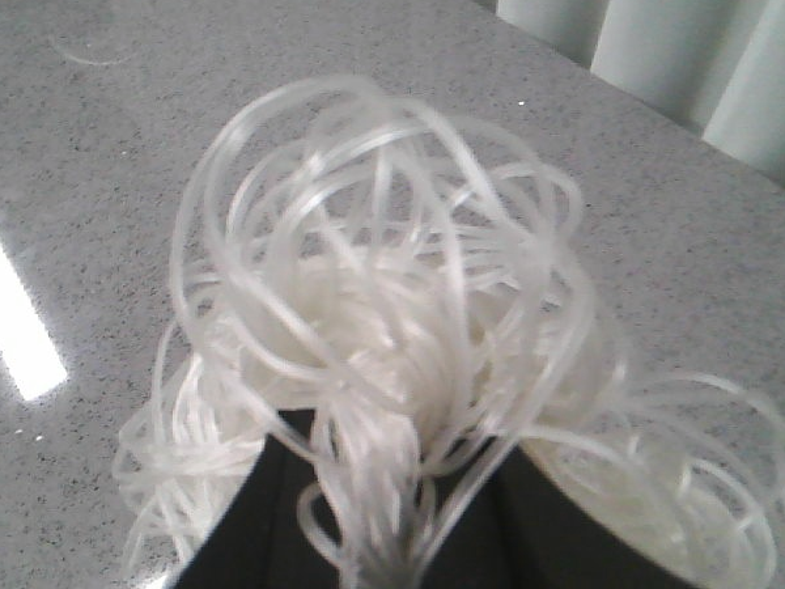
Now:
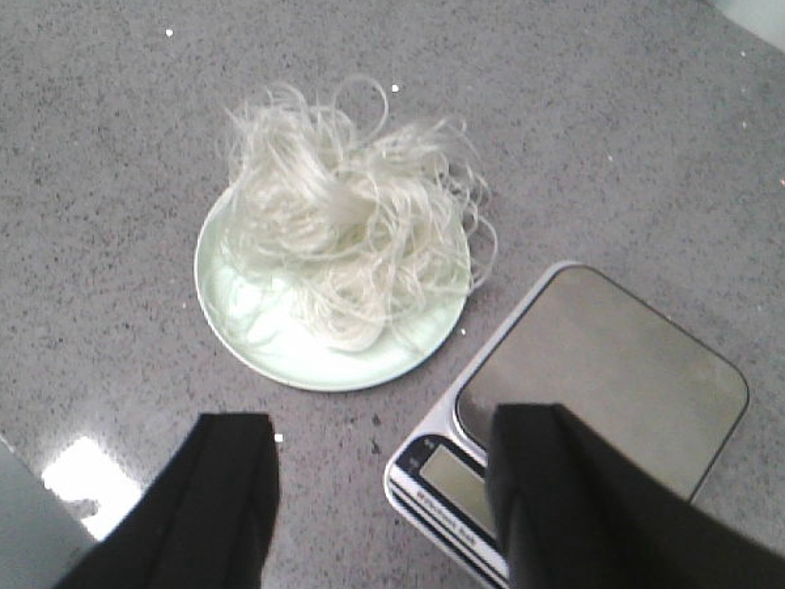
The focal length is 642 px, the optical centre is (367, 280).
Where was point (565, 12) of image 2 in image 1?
[775, 286]
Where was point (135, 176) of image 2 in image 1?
hidden
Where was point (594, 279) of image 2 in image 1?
out of view
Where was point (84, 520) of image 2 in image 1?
out of view
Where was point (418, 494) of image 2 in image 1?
out of view
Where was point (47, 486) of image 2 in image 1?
out of view
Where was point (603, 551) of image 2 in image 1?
on the gripper
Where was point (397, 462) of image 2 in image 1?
out of view
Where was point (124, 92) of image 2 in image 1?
hidden
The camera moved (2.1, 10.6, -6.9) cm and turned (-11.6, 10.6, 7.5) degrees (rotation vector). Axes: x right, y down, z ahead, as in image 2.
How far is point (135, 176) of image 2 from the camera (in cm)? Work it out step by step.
Same point in image 1: hidden, so can't triangulate
Depth by eye ≈ 47.6 cm
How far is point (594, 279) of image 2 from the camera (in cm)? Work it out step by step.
Same point in image 1: out of view, so can't triangulate
Depth by eye ≈ 41.6 cm
